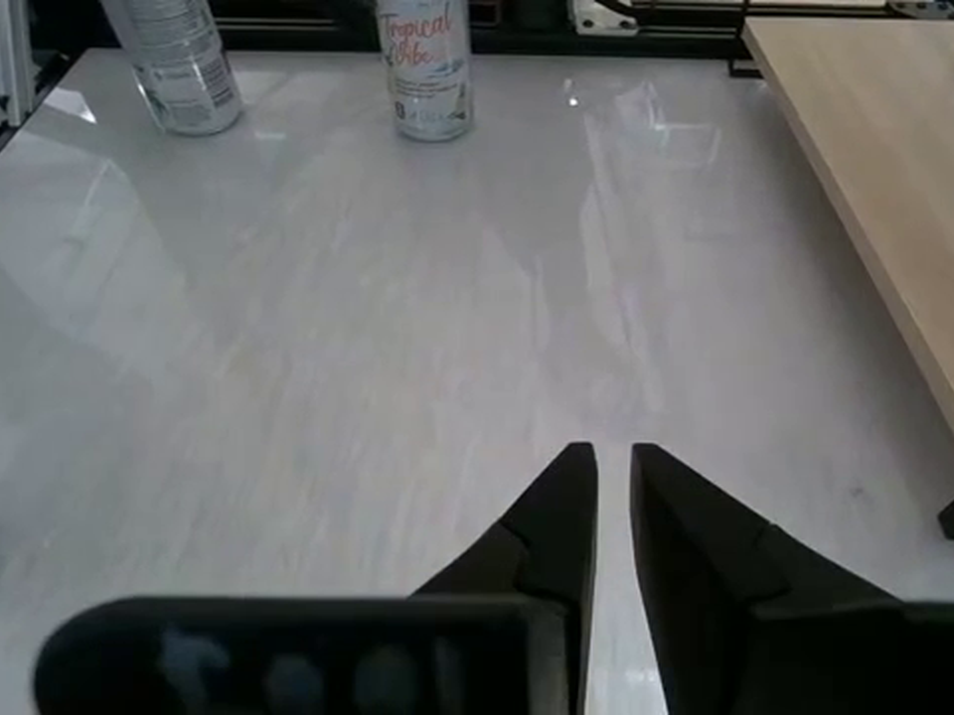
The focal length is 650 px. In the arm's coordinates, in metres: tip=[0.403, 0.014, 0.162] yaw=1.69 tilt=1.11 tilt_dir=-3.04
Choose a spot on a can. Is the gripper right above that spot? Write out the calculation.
Can: at (424, 38)
Spot straight below the gripper: below the picture
Gap right in the picture ≈ -0.089 m
Gap up in the picture ≈ 0.345 m
Picture right, in the arm's axes = (cos(yaw), sin(yaw)) = (cos(1.69), sin(1.69)) = (-0.119, 0.993)
Picture up, in the arm's axes = (-sin(yaw), cos(yaw)) = (-0.993, -0.119)
Move = gap right × picture right + gap up × picture up = -0.089 × (-0.119, 0.993) + 0.345 × (-0.993, -0.119) = (-0.332, -0.129) m
New position = tip + move = (0.403, 0.014) + (-0.332, -0.129) = (0.071, -0.115) m
Distance to move = √((-0.332)² + (-0.129)²) = 0.356 m
Lined up (within 0.02 m)? 0.356 ≥ 0.02, so no
